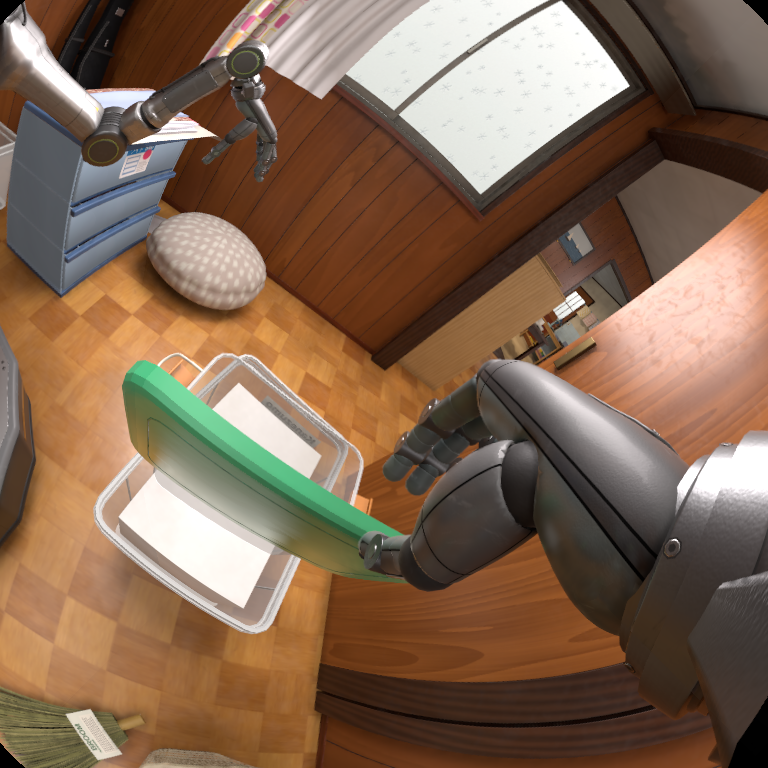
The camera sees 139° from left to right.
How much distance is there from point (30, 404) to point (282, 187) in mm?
1275

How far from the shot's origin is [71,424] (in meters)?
0.555

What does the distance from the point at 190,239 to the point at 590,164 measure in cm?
168.4

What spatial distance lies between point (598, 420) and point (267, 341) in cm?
134.5

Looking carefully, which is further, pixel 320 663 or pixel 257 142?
pixel 320 663

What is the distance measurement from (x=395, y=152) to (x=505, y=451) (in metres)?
1.388

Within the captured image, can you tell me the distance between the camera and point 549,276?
148.9 centimetres

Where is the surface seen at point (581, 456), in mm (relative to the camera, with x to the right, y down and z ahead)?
(46, 17, 63)

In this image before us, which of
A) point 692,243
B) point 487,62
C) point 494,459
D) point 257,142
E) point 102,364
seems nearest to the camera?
point 494,459

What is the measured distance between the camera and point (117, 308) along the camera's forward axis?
0.807 metres

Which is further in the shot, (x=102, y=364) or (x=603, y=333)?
(x=102, y=364)

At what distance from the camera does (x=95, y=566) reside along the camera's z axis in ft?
1.444

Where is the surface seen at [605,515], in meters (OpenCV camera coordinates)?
(0.044, 0.026, 0.049)

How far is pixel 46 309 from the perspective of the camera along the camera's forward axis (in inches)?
22.84

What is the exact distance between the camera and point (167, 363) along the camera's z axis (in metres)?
0.885

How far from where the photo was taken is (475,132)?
1014 millimetres

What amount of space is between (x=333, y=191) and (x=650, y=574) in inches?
58.47

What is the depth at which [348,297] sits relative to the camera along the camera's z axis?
5.149 ft

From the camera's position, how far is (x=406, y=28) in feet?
2.243

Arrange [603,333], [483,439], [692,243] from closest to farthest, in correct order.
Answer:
[483,439] → [603,333] → [692,243]

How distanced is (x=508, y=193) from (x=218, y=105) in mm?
1368

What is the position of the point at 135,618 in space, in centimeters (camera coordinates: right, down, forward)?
(-59.7, 56.3, 44.1)

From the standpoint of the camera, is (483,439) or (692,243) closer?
(483,439)
